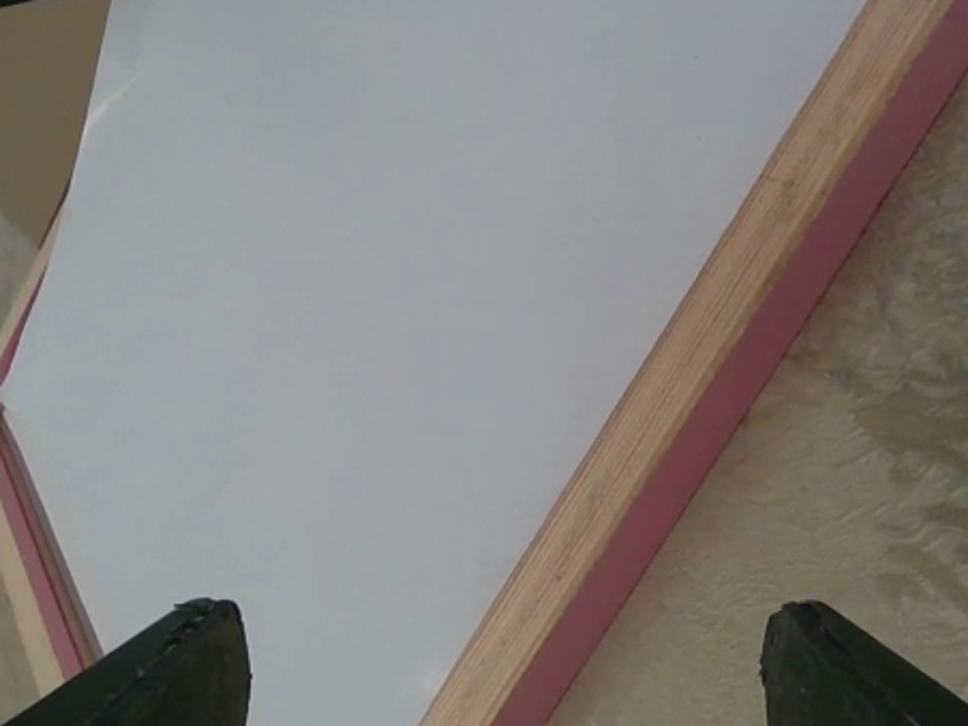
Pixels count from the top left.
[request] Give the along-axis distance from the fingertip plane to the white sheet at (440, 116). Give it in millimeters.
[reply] 186 millimeters
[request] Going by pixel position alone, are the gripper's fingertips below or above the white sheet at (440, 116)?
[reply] below
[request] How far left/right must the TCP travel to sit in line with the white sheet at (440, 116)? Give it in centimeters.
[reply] 2.1 centimeters to the left
